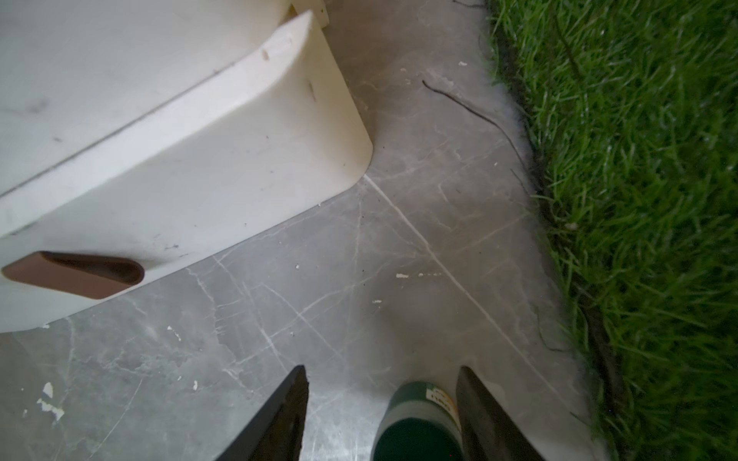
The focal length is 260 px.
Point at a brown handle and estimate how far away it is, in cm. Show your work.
Position in the image: (88, 276)
Edges: (71, 293), (74, 253)
Apparent size = sqrt((74 - 71)^2 + (293 - 253)^2) = 40 px
Physical size: about 1.6 cm
Depth = focal length * physical size / apparent size = 260 * 1.6 / 40 = 10.4 cm
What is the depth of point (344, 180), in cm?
13.2
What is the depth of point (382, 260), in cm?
13.4
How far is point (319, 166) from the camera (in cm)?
11.1
